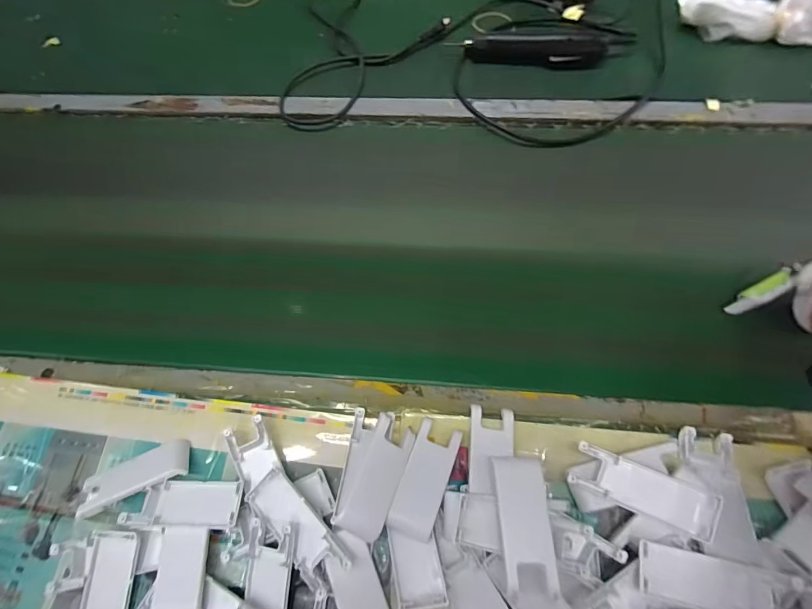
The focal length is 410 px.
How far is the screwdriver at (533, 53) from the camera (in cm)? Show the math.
Edge pixels: (462, 45), (625, 45)
Physical span parallel to the image plane ~ 24.7 cm
Apparent span = 625 - 462 = 163 px
Depth = focal length * physical span / apparent span = 410 * 24.7 / 163 = 62.1 cm
